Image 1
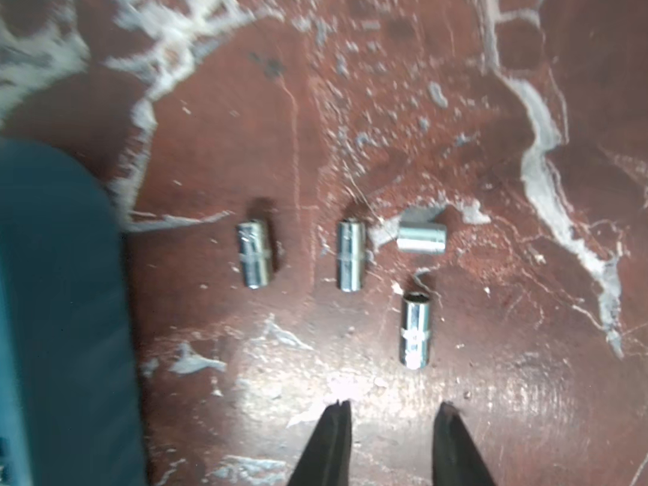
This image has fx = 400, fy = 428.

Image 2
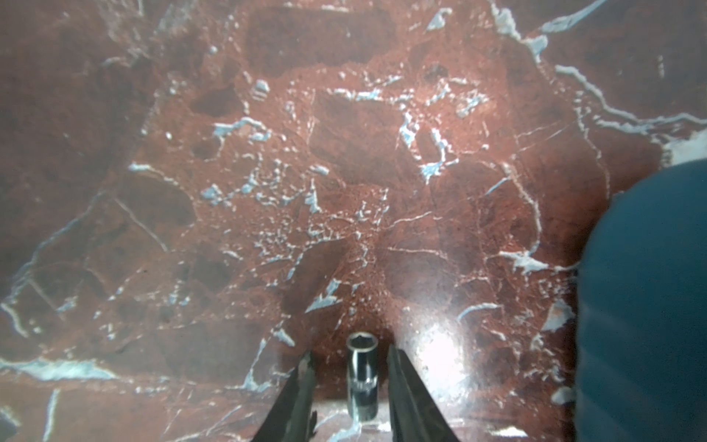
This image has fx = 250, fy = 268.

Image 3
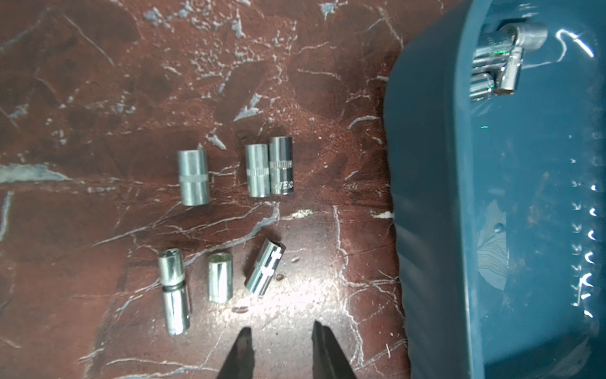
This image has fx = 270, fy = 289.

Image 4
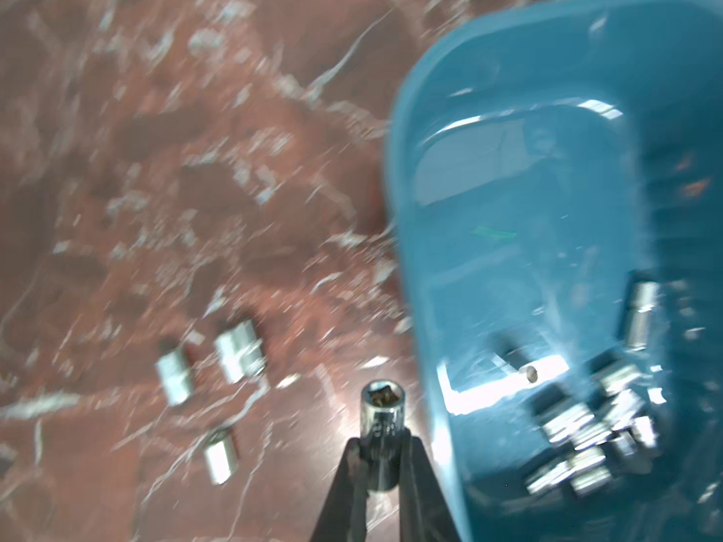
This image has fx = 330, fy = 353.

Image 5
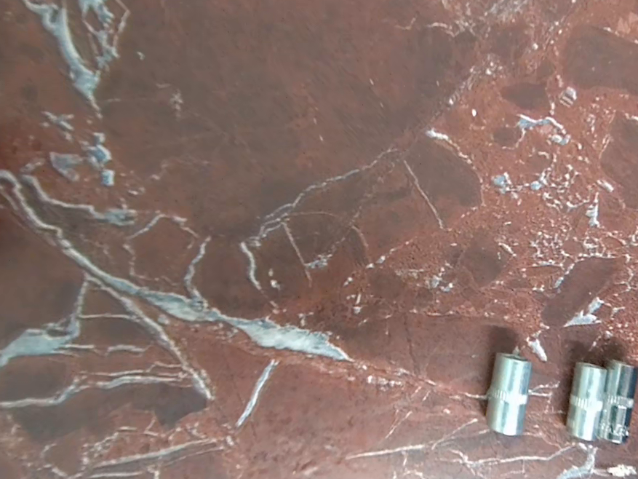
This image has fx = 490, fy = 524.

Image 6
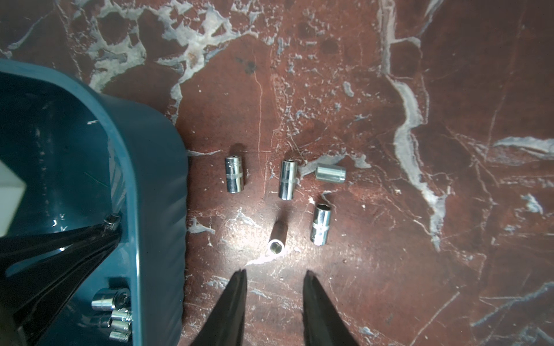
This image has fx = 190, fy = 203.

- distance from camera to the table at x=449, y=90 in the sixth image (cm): 12
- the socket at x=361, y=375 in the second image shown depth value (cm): 9
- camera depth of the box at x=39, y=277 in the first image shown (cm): 14
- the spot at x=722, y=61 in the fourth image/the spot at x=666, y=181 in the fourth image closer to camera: spot at x=722, y=61 in the fourth image
